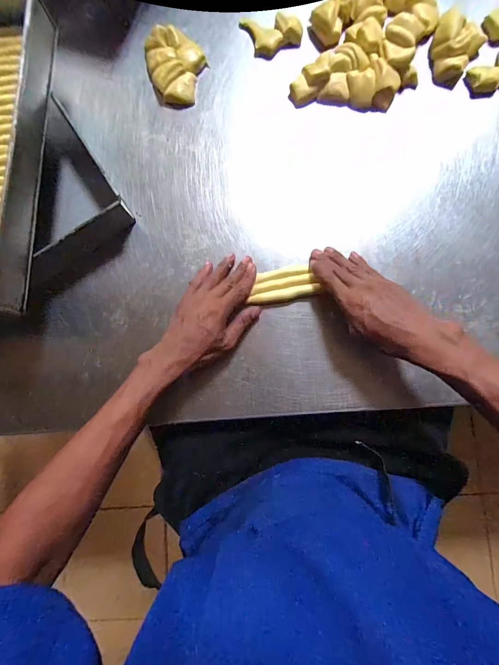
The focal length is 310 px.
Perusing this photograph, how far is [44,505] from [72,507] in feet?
0.08

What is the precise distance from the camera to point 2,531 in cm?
28.1

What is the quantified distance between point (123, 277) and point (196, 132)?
24.9cm

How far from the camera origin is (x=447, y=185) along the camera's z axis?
0.45 metres

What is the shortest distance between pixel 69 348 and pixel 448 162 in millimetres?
603

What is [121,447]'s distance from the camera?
333 mm

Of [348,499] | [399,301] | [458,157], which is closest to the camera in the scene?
[399,301]

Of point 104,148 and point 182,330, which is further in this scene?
point 104,148

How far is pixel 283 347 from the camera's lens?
0.42 meters

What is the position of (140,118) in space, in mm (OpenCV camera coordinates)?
(-169, -332, 482)

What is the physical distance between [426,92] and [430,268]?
27.6cm

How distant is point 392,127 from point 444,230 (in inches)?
6.92

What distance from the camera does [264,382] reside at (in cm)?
42.2

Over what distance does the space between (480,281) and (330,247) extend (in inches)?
8.19

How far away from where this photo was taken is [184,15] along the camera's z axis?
50.4 centimetres

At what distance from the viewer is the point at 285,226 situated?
0.45m

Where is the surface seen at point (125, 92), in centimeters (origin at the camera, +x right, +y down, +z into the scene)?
(-19.9, -38.4, 49.6)

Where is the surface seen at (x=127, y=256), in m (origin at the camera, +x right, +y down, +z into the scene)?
(-0.177, -0.111, 0.449)

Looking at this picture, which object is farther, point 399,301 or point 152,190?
point 152,190

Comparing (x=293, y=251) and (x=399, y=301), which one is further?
(x=293, y=251)

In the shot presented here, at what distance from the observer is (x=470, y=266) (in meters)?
0.43

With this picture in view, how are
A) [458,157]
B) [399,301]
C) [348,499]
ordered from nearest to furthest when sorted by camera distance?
[399,301]
[348,499]
[458,157]

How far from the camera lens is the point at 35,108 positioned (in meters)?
0.39
